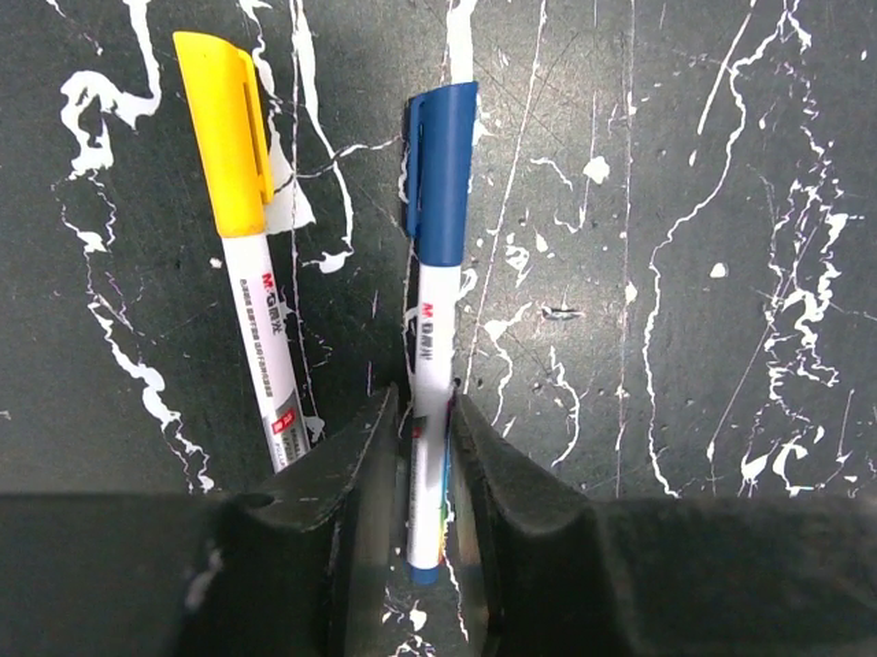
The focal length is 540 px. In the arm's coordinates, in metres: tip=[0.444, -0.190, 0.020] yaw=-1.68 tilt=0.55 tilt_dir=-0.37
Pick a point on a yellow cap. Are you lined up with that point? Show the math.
Yellow cap: at (217, 69)
Going straight down, the gripper lands at: (422, 400)
Gap right in the image ≈ -0.043 m
Gap up in the image ≈ 0.082 m
Image right, in the arm's axes = (cos(yaw), sin(yaw)) = (cos(-1.68), sin(-1.68)) = (-0.109, -0.994)
Image up, in the arm's axes = (-sin(yaw), cos(yaw)) = (0.994, -0.109)
Move = gap right * image right + gap up * image up = -0.043 * (-0.109, -0.994) + 0.082 * (0.994, -0.109) = (0.086, 0.034) m
Target = tip + move = (0.444, -0.190) + (0.086, 0.034) = (0.530, -0.156) m
Length of the move = sqrt(0.086^2 + 0.034^2) = 0.092 m
Lined up (within 0.02 m)? 0.092 >= 0.02, so no
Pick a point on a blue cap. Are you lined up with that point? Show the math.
Blue cap: at (443, 112)
Going straight down, the gripper lands at: (422, 400)
Gap right in the image ≈ 0.004 m
Gap up in the image ≈ 0.074 m
Image right, in the arm's axes = (cos(yaw), sin(yaw)) = (cos(-1.68), sin(-1.68)) = (-0.109, -0.994)
Image up, in the arm's axes = (-sin(yaw), cos(yaw)) = (0.994, -0.109)
Move = gap right * image right + gap up * image up = 0.004 * (-0.109, -0.994) + 0.074 * (0.994, -0.109) = (0.073, -0.012) m
Target = tip + move = (0.444, -0.190) + (0.073, -0.012) = (0.517, -0.202) m
Length of the move = sqrt(0.073^2 + (-0.012)^2) = 0.074 m
Lined up (within 0.02 m)? 0.074 >= 0.02, so no
